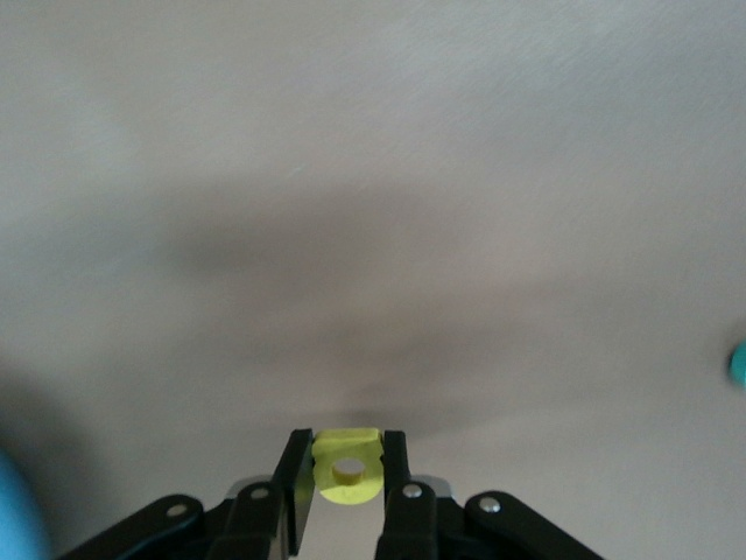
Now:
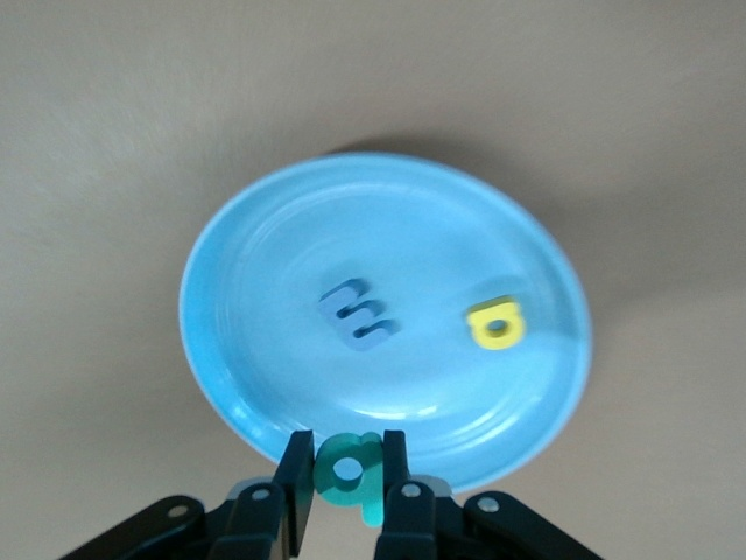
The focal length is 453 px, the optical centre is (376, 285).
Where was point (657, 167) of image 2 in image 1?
[119, 358]
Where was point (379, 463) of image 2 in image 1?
moved
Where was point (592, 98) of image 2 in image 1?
[29, 282]
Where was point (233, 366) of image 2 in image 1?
out of view
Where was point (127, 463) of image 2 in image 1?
out of view
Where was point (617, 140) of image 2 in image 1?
[68, 327]
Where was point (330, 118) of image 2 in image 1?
out of view
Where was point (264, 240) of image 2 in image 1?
out of view
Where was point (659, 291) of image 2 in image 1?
[161, 483]
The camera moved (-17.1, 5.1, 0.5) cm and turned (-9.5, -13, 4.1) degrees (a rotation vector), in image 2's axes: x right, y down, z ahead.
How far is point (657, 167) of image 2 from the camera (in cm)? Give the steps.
Match in image 1: (119, 358)
Lens distortion: small
With the camera's turn undone = (119, 358) rotated by (9.5, 13, -4.1) degrees = (246, 292)
Parallax in x = 246 − 657 = -411 px
Pixels from centre = 246 − 376 = -130 px
Depth = (focal length × move right − pixels from centre × move ahead) ÷ parallax = (453 × (-17.1) − (-130) × 0.5) ÷ (-411) = (-7746.3 − (-65)) ÷ (-411) = -7681.3 ÷ (-411) = 18.7 cm
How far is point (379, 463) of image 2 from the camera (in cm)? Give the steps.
Match in image 1: it moved, so can't triangulate
Estimated depth ≈ 14.4 cm
